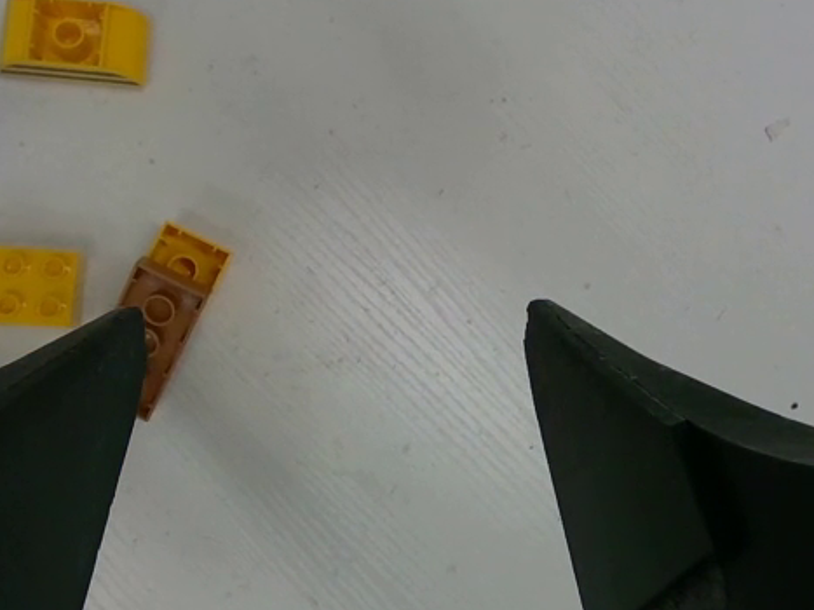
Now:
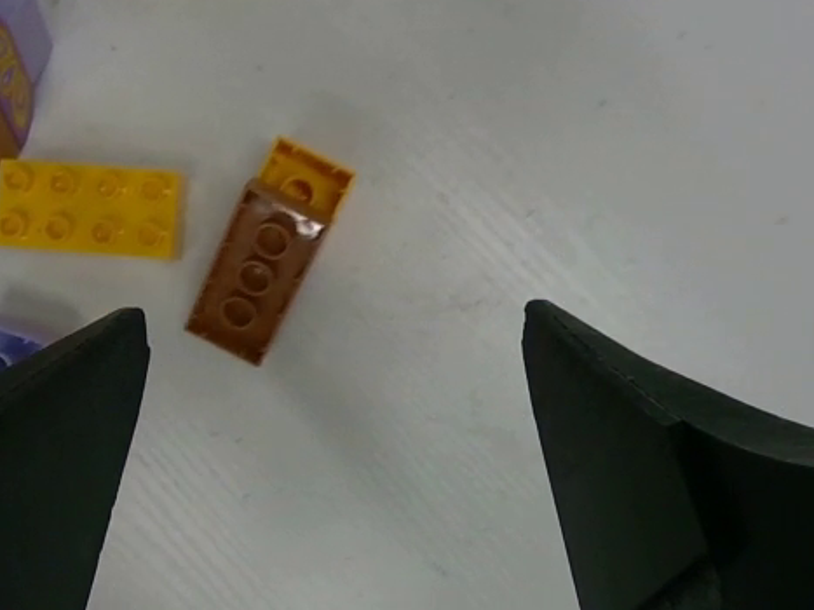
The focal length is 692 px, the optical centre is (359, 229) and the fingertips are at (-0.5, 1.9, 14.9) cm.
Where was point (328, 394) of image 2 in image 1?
[210, 444]
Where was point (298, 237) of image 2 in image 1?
[182, 307]
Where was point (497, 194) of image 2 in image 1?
[356, 267]
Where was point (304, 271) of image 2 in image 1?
[186, 335]
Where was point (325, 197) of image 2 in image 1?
[206, 272]
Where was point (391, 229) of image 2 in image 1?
[265, 298]
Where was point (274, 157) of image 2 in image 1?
[162, 239]
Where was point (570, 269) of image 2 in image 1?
[418, 329]
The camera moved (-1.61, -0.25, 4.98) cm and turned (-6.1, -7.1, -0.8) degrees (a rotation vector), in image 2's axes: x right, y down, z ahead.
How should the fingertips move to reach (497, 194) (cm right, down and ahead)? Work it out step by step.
Same point in image 1: (356, 267)
Lens distortion: small
Corrected for the turn = (356, 267) rotated by (6.1, 7.1, 0.8) degrees = (442, 194)
Parallax in x = 442 - 497 = -55 px
Pixels from centre = 442 - 359 = 83 px
Depth = (focal length * move right - pixels from centre * move ahead) / parallax = (692 * (-1.61) - 83 * 4.98) / (-55) = (-1114.12 - 413.34) / (-55) = -1527.46 / (-55) = 27.8 cm
Right of the camera = (x - centre x) * depth / focal length = (497 - 359) * 27.8 / 692 = 5.5 cm
Down from the camera = (y - centre y) * depth / focal length = (194 - 229) * 27.8 / 692 = -1.4 cm
From the fingertips = (right, down, depth) - fingertips = (5.5, -1.4, 27.8) - (-0.5, 1.9, 14.9) = (6.0, -3.3, 12.9) cm
Between the fingers? no
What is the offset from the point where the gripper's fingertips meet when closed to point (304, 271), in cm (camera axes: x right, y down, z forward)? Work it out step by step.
Same point in image 1: (186, 335)
Lens distortion: small
Corrected for the turn = (186, 335) rotated by (6.1, 7.1, 0.8) degrees = (275, 257)
Parallax in x = 275 - 304 = -29 px
Pixels from centre = 275 - 359 = -84 px
Depth = (focal length * move right - pixels from centre * move ahead) / parallax = (692 * (-1.61) - (-84) * 4.98) / (-29) = (-1114.12 - (-418.32)) / (-29) = -695.8 / (-29) = 24.0 cm
Right of the camera = (x - centre x) * depth / focal length = (304 - 359) * 24.0 / 692 = -1.9 cm
Down from the camera = (y - centre y) * depth / focal length = (271 - 229) * 24.0 / 692 = 1.5 cm
From the fingertips = (right, down, depth) - fingertips = (-1.9, 1.5, 24.0) - (-0.5, 1.9, 14.9) = (-1.4, -0.4, 9.1) cm
Between the fingers? no
